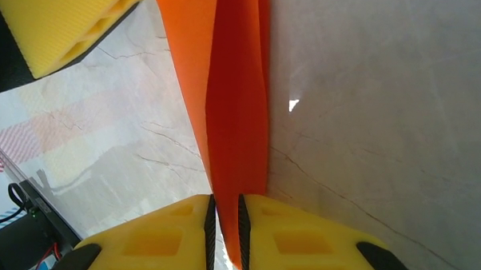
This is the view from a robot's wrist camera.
Query: In tool terms, how much left/right and up/down until the tool tip points at the folded orange paper located at x=228, y=106 in cm?
Result: right: 0.1 cm, up: 3.0 cm
Query: How far should the end effector advance along its axis to be level with the folded orange paper located at x=228, y=106 in cm?
Result: about 0.9 cm
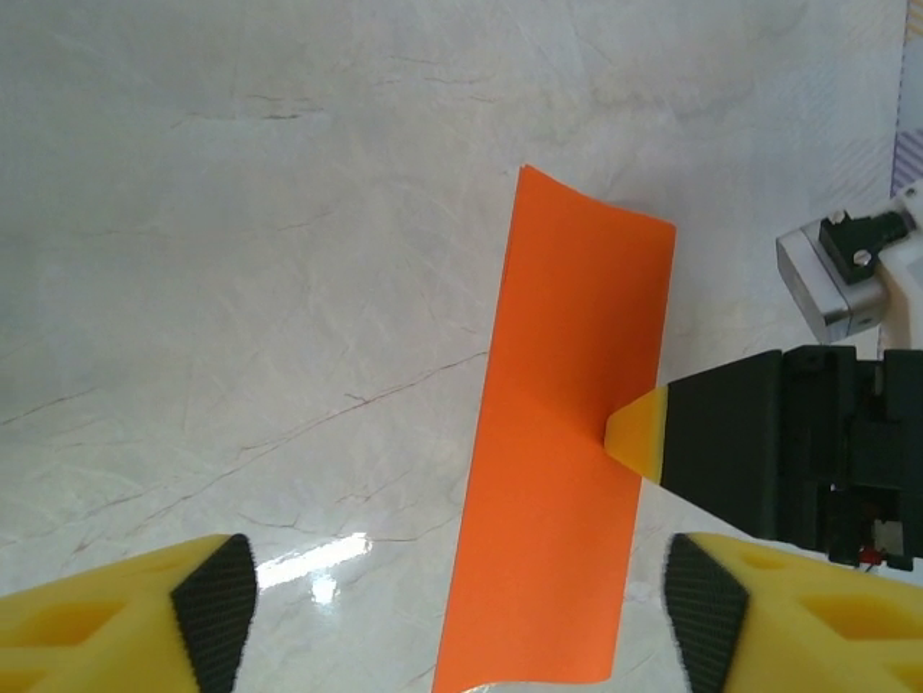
Query: How far should the end effector advance along its axis to be level with the paper located at x=570, y=448 in cm?
Result: about 12.4 cm
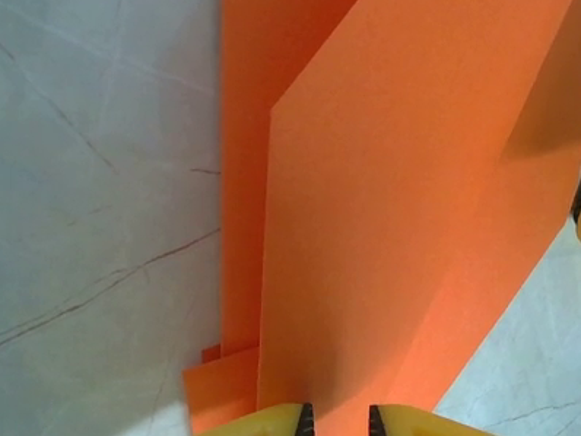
Query: How far should the end effector advance along its axis to be level with the paper located at x=418, y=156 in cm?
Result: about 3.1 cm
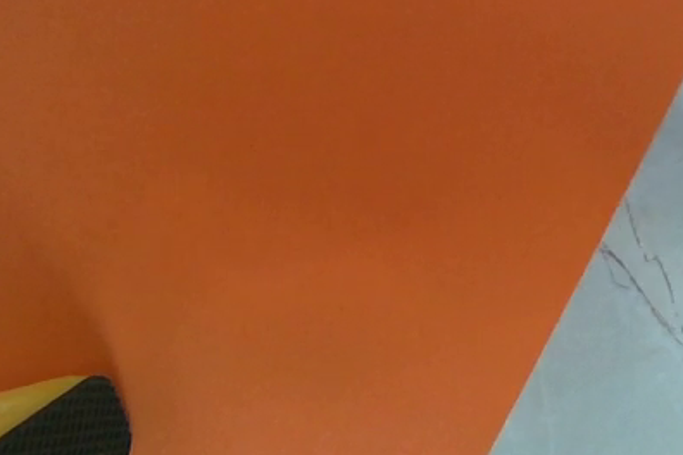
Query: How far should the end effector advance along its axis to be level with the sheet located at x=295, y=118 in cm?
Result: about 1.7 cm
